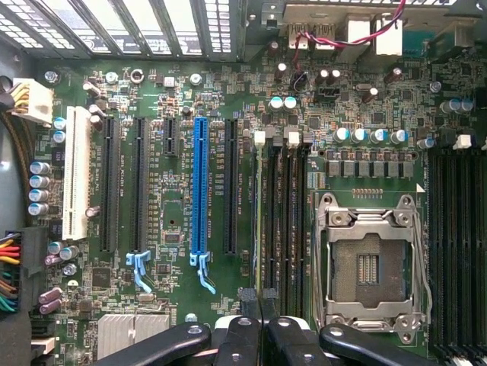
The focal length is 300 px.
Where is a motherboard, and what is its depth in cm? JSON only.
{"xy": [198, 183], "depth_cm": 20.2}
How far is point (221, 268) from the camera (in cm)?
20.6
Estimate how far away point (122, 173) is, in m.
0.207
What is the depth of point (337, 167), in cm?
20.7
